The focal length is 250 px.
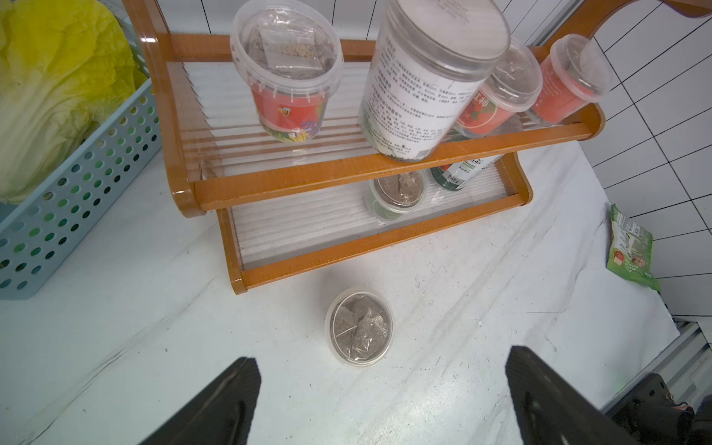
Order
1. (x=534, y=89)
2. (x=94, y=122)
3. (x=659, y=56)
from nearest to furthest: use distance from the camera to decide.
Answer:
(x=534, y=89)
(x=94, y=122)
(x=659, y=56)

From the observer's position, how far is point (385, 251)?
1.227ft

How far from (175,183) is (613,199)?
851mm

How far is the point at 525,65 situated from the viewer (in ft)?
0.755

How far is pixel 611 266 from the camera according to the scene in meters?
0.495

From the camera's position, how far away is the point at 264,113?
186 mm

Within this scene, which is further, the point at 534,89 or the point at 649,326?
the point at 649,326

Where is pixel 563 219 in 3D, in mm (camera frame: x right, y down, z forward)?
(403, -7, 509)

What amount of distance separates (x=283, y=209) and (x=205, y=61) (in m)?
0.175

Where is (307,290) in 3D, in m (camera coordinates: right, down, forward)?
(-0.076, 0.083, 0.325)

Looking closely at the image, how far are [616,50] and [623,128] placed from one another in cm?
15.7

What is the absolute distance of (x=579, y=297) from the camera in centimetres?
45.8

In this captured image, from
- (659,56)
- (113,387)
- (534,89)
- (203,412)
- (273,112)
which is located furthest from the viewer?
(659,56)

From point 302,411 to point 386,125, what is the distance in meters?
0.303

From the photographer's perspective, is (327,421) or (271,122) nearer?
(271,122)

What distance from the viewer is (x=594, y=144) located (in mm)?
612

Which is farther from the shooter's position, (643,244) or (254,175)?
(643,244)

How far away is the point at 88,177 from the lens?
246mm

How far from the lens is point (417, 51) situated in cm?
15.0

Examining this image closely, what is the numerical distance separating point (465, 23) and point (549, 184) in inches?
19.61

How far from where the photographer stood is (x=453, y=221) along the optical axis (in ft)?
1.326

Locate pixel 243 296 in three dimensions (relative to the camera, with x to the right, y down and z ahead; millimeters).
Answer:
(-148, 83, 302)

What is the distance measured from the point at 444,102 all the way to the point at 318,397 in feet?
1.043
